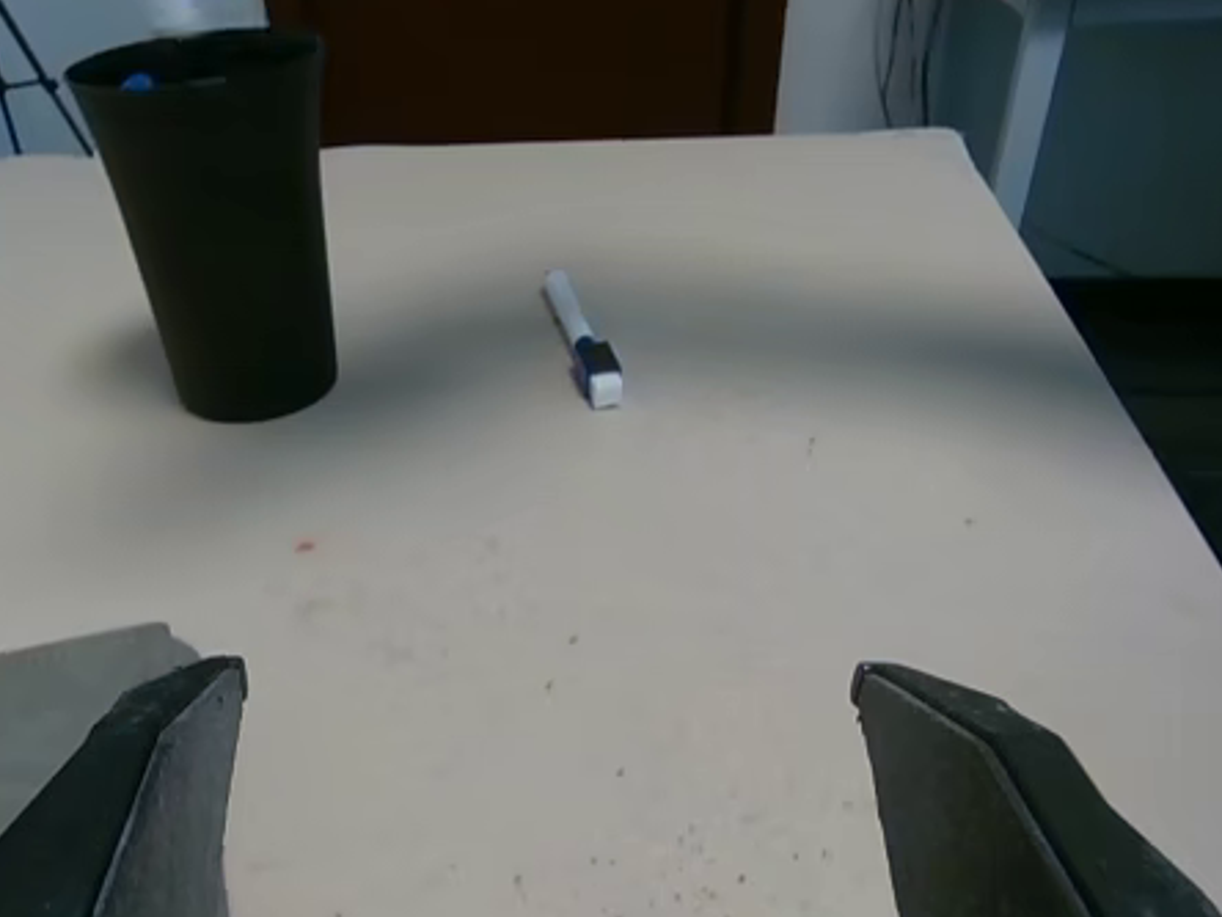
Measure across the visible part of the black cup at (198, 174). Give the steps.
Actual size ≈ 13.2 cm
Edges: (192, 38), (210, 420)
Apparent size = √((210 - 192)² + (420 - 38)²) = 382 px
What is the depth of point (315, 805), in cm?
23.9
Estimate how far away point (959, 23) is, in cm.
138.2
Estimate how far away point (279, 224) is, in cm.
34.4
